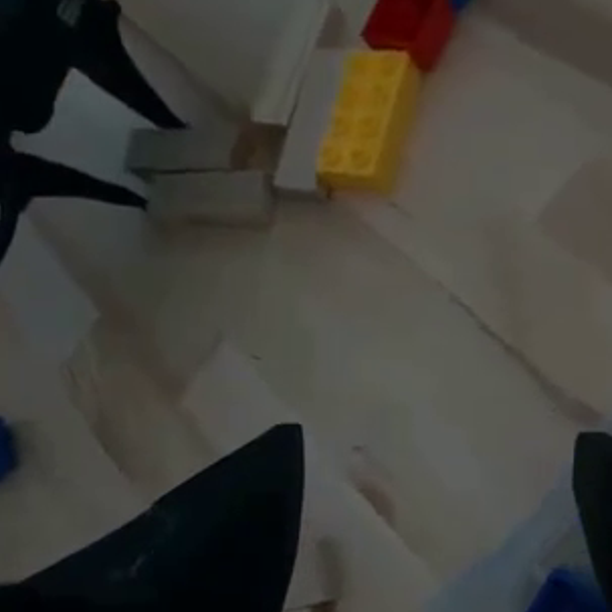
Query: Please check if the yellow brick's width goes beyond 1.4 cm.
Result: yes
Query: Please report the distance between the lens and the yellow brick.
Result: 30.4 cm
